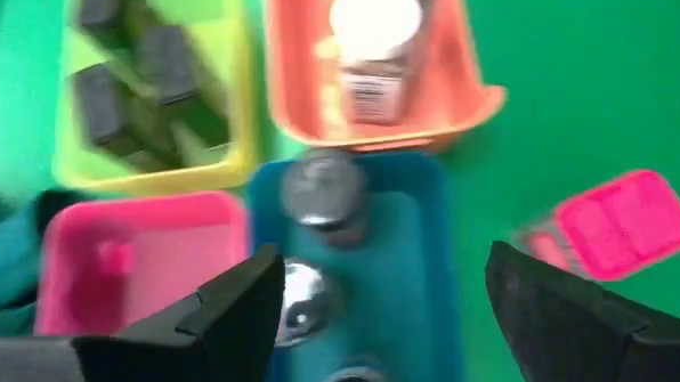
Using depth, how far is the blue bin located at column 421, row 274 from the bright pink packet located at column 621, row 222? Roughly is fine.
Roughly 131 millimeters in a straight line.
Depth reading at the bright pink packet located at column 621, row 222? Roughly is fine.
Roughly 201 millimeters from the viewpoint.
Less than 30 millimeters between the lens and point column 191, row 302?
no
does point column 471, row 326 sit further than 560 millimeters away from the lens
no
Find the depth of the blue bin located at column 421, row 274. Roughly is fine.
278 millimeters, roughly.
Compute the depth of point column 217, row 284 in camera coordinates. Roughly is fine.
Approximately 78 millimeters.
